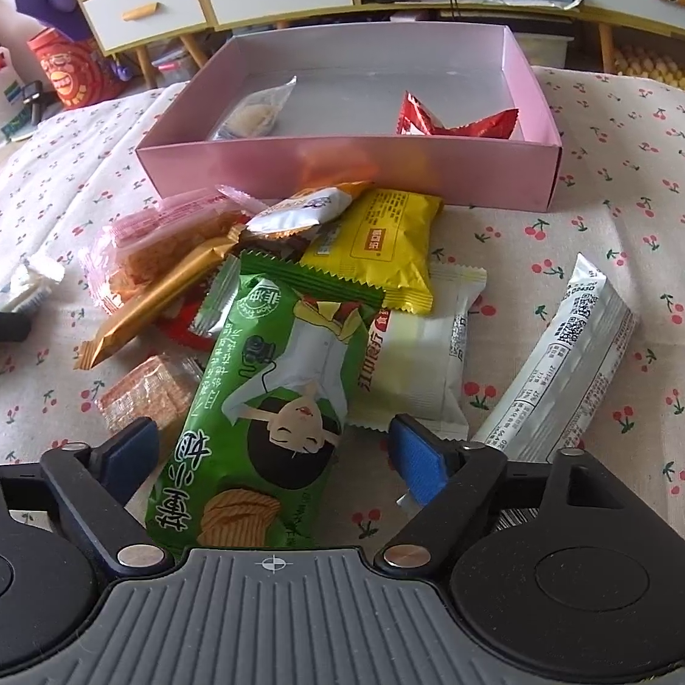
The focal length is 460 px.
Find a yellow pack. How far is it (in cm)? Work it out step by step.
Location: (376, 244)
Edges: (316, 237), (427, 255)
Apparent size = √((427 - 316)² + (255 - 237)²) = 112 px
Physical size ≈ 5.1 cm
Distance from the camera = focal length × physical size / apparent size = 460 × 5.1 / 112 = 20.9 cm
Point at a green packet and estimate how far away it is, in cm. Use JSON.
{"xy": [244, 474], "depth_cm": 12.8}
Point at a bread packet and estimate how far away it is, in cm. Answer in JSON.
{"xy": [410, 373], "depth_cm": 16.7}
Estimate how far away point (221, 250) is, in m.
0.200
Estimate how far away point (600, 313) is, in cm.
14.3
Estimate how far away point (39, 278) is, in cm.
26.2
